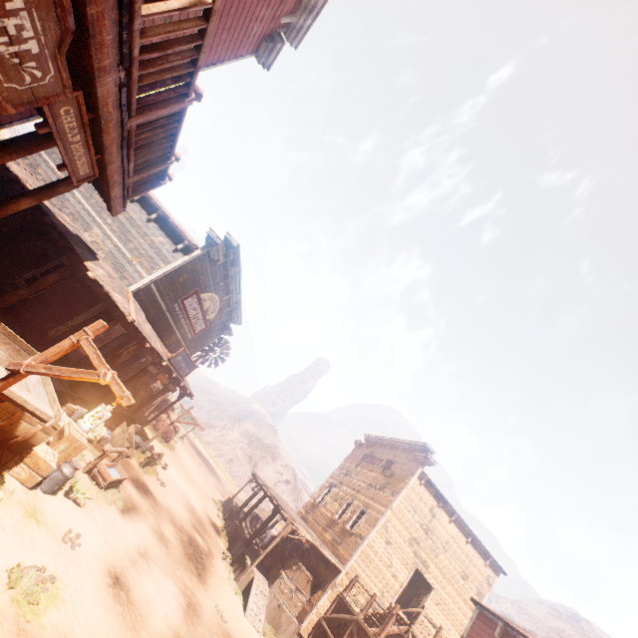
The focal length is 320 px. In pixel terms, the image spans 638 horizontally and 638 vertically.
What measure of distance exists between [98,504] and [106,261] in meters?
8.12

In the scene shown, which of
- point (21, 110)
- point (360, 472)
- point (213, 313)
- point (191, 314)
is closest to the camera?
point (21, 110)

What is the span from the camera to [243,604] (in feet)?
46.6

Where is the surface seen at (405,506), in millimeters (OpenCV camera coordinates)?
(5094, 11100, 18844)

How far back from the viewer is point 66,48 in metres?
2.08

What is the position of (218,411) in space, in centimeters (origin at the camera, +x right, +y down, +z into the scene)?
(-2336, 2150, 7438)

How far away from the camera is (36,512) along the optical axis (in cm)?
672

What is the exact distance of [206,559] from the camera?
46.9 feet

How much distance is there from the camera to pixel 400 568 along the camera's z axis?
17844mm

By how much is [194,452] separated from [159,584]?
32.2m

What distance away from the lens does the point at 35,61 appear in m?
2.06

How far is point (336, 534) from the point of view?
19.9 meters

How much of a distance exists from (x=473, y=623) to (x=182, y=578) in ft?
37.0

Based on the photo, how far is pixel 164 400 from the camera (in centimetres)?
2750

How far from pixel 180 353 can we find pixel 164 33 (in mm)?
12898

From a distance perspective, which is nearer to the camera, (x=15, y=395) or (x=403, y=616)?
(x=15, y=395)

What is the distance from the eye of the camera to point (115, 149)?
3680 mm

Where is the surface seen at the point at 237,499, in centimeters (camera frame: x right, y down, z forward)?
(-1077, 2398, 4228)

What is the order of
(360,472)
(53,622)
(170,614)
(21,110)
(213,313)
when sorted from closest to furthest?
1. (21,110)
2. (53,622)
3. (170,614)
4. (213,313)
5. (360,472)

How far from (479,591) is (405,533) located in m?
5.98

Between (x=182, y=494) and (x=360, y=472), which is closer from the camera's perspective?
(x=182, y=494)

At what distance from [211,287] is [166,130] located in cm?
1184

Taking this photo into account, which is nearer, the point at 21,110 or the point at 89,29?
the point at 89,29
